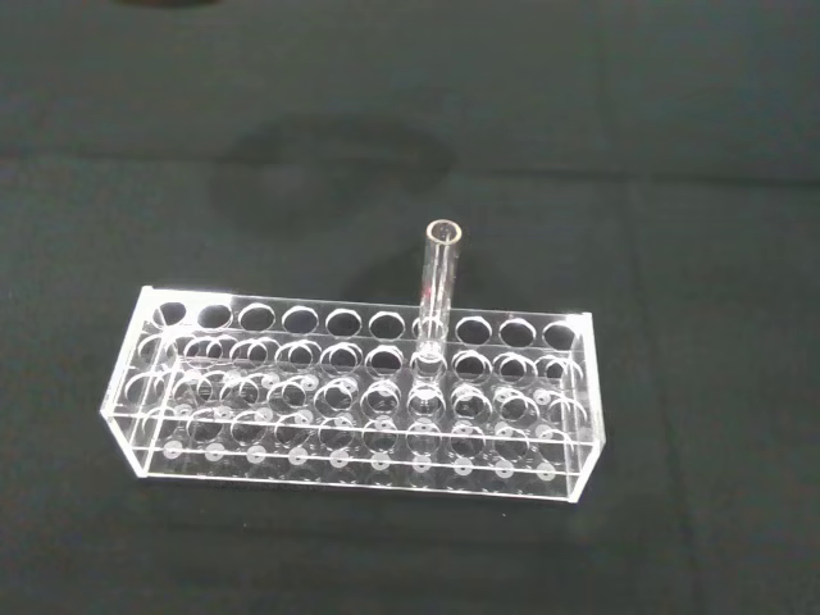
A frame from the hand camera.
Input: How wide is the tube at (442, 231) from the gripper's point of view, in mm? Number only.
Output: 17
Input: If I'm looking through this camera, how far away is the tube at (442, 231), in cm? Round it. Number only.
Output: 38
